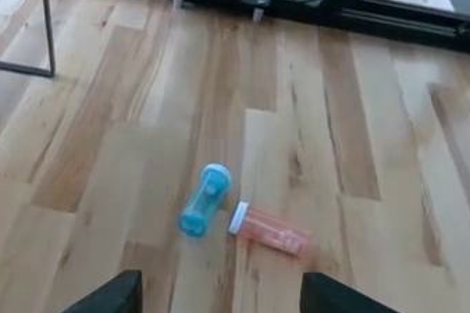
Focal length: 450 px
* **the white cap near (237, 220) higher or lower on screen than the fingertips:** higher
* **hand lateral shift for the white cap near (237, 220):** right 0.03 meters
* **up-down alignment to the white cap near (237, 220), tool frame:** down 0.07 meters
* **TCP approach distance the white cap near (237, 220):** 0.24 meters
